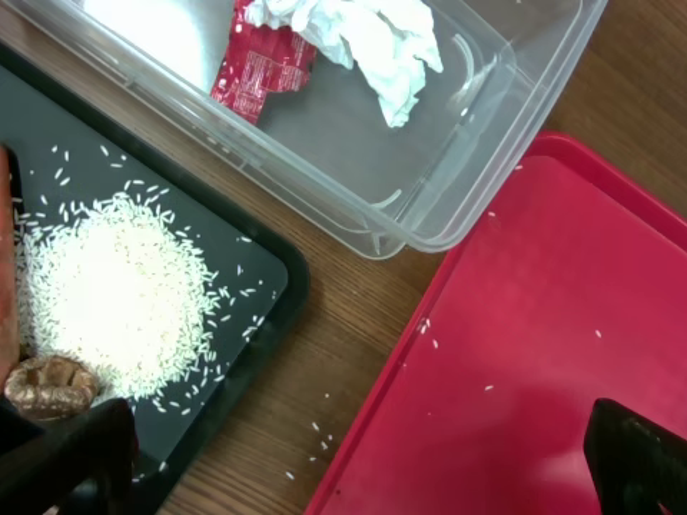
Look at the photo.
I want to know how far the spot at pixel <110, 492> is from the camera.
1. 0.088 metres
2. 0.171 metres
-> 1
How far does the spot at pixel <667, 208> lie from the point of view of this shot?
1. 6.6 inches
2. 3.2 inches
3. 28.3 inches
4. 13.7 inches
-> 4
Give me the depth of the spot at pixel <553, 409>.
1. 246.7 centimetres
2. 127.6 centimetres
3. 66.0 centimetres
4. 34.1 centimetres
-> 4
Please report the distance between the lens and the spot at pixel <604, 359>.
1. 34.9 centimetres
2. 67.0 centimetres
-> 1
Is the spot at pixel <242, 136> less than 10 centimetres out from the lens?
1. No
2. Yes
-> 1
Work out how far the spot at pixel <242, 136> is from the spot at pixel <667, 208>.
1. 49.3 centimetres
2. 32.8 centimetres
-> 2
